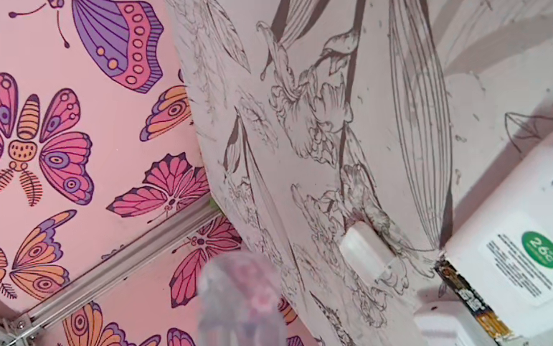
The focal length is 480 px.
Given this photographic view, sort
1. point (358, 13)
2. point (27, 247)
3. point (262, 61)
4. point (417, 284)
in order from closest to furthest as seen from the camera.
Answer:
point (358, 13)
point (417, 284)
point (262, 61)
point (27, 247)

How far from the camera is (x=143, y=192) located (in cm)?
75.5

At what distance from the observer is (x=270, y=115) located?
410 millimetres

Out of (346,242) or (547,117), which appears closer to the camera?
(547,117)

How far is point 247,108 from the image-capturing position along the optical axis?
44.9cm

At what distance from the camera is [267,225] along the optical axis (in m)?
0.600

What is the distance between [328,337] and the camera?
61.4cm

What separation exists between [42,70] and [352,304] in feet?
1.295

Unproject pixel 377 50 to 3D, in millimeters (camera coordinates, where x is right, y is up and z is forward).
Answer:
(49, 56, 245)

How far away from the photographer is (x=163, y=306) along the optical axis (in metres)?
0.794

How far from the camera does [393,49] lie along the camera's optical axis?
23.4 cm

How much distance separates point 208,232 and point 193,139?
7.46 inches

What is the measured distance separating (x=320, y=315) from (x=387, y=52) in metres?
0.424

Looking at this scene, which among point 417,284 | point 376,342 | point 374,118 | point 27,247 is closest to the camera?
point 374,118

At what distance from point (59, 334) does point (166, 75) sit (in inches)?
17.72

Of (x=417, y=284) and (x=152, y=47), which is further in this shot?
(x=152, y=47)

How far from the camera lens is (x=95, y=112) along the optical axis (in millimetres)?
589

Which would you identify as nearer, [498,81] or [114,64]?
[498,81]

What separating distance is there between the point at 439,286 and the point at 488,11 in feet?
0.597

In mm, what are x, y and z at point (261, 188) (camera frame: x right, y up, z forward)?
(-20, -17, 540)

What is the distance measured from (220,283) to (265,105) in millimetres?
321

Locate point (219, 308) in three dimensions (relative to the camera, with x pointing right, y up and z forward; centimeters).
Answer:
(-1.1, -2.3, 8.7)

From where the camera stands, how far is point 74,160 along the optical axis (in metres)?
0.621
